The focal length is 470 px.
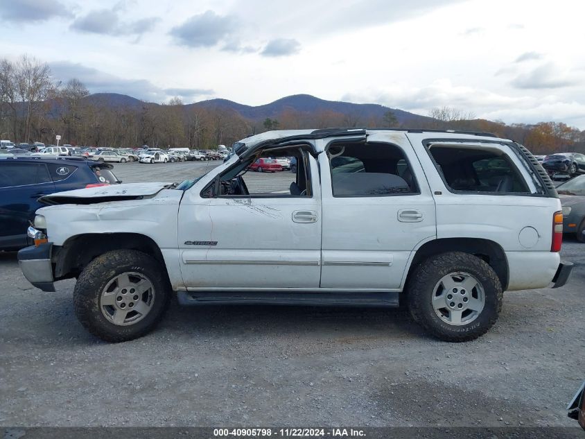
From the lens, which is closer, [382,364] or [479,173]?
[382,364]

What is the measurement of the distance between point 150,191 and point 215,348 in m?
1.64

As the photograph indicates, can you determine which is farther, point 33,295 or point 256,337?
point 33,295

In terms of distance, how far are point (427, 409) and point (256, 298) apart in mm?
1785

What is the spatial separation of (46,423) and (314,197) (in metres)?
2.68

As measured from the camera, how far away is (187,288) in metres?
4.44

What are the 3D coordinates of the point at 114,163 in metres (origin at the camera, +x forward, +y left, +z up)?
(57.61, 21.58, 6.82)

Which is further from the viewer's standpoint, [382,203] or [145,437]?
[382,203]

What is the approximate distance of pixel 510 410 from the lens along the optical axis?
331 cm

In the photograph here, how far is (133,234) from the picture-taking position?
176 inches

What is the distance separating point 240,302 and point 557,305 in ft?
12.7

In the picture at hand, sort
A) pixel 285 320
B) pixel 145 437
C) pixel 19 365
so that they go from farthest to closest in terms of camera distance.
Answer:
pixel 285 320
pixel 19 365
pixel 145 437

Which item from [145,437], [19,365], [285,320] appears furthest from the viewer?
[285,320]

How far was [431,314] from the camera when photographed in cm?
439

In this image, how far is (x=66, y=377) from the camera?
3.76m

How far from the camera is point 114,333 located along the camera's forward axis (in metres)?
4.36

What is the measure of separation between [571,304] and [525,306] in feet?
2.02

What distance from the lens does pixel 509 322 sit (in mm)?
5022

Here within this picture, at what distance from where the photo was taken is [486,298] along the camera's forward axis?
14.4 ft

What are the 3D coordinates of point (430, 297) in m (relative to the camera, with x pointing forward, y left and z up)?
(4.38, -1.27, -0.72)

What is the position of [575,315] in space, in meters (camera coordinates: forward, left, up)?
(5.28, -3.15, -1.07)

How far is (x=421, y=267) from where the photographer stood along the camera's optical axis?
14.6 feet

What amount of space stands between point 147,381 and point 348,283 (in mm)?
1904
